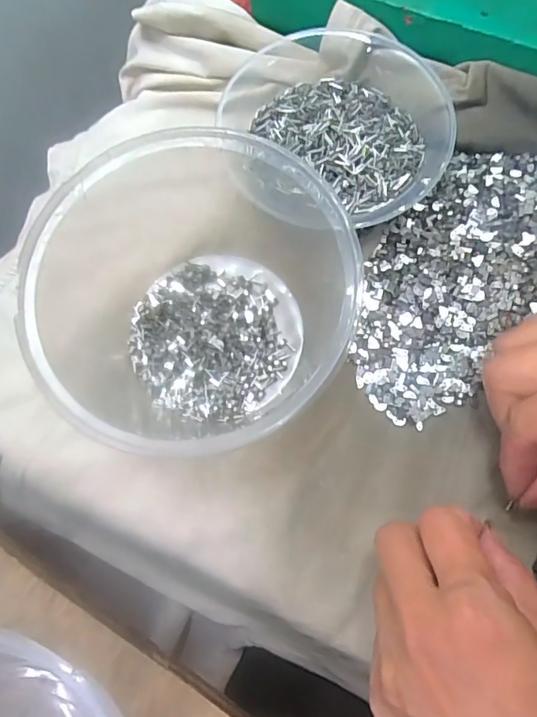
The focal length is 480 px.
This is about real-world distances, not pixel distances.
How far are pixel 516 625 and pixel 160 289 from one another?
0.228m

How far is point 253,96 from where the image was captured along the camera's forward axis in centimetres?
31.4

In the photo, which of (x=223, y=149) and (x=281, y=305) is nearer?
(x=223, y=149)

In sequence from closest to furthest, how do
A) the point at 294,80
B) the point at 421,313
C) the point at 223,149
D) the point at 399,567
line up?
1. the point at 399,567
2. the point at 223,149
3. the point at 421,313
4. the point at 294,80

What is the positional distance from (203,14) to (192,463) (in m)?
0.278

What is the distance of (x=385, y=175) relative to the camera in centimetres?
25.9

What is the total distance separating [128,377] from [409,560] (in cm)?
16.8

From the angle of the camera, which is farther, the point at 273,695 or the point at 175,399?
the point at 273,695

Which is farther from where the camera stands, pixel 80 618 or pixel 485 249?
pixel 485 249

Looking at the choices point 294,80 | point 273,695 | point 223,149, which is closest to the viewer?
point 223,149

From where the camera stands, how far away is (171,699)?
19.3cm

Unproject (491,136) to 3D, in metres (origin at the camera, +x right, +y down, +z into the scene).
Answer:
(0.131, -0.130, 0.283)

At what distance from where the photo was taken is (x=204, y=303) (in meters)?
0.277

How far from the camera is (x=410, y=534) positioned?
207 mm

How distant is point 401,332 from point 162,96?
0.743 feet

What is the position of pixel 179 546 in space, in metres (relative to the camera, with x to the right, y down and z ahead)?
(-0.045, 0.094, 0.241)

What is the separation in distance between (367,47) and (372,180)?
0.086 m

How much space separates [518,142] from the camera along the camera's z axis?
28.1cm

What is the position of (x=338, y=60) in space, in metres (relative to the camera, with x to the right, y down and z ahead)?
(0.042, -0.178, 0.290)

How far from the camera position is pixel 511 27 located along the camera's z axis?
10.58 inches

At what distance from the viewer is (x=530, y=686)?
0.503 ft

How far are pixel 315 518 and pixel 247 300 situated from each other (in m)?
0.124

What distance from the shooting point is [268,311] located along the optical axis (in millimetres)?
277
